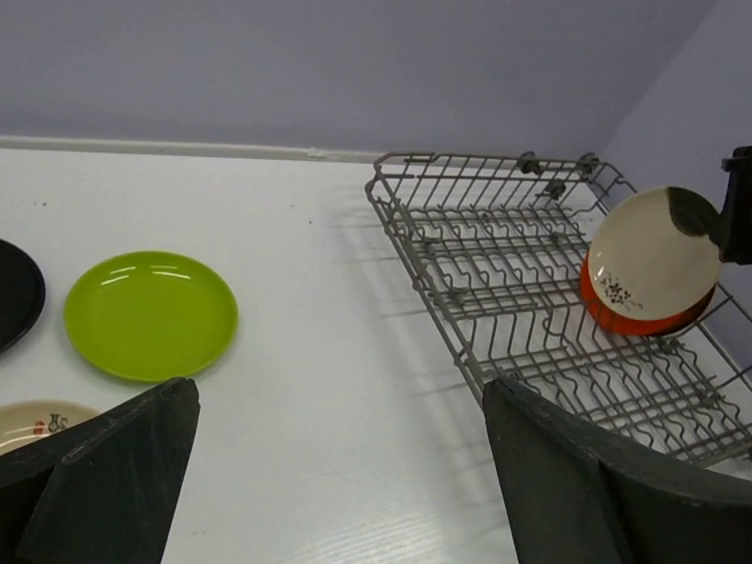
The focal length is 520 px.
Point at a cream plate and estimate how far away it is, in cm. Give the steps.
Pixel: (652, 270)
Endpoints: (645, 191), (661, 318)
Size in pixels = √((661 − 645)² + (318 − 191)²) = 128 px
Actual size ≈ 14.7 cm
Distance = focal length × actual size ÷ size in pixels = 520 × 14.7 ÷ 128 = 59.7 cm
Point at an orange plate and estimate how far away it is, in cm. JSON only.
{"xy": [604, 316], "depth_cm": 67.0}
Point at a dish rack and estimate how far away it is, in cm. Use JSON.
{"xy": [488, 232], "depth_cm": 73.6}
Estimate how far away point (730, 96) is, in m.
0.760
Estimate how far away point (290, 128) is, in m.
0.718
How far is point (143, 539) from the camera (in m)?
0.114
